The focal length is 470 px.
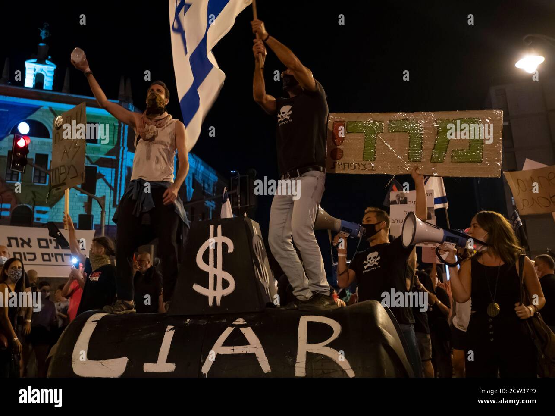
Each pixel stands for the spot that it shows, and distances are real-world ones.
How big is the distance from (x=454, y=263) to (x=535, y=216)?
2115cm

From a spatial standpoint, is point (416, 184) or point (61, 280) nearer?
point (416, 184)

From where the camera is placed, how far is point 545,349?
11.4ft

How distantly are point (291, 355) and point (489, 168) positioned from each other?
13.3 feet

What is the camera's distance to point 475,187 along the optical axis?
107 feet

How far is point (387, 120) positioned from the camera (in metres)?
6.13

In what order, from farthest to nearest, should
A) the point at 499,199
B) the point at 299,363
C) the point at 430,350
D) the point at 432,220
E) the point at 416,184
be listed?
the point at 499,199
the point at 432,220
the point at 430,350
the point at 416,184
the point at 299,363

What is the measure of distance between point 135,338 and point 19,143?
9.78 metres

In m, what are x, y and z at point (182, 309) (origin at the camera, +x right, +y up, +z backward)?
(-0.68, -0.73, -3.40)

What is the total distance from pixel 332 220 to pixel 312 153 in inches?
63.1

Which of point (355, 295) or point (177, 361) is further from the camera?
point (355, 295)

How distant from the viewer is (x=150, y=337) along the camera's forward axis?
3.14 m

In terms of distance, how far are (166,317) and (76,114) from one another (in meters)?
5.00

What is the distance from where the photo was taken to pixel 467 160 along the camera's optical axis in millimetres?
5817

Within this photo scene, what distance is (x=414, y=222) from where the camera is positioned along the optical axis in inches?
191

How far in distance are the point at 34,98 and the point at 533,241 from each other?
115 feet

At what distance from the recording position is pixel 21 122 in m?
35.7

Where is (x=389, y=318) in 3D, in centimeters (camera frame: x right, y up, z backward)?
(75, -74, -316)

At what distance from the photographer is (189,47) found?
6769 millimetres

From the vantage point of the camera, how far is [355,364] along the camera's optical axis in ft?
9.14

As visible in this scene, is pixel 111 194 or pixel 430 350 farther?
pixel 111 194

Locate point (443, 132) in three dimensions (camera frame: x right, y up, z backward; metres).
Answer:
(2.07, 0.93, -5.88)

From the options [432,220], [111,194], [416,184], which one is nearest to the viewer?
[416,184]
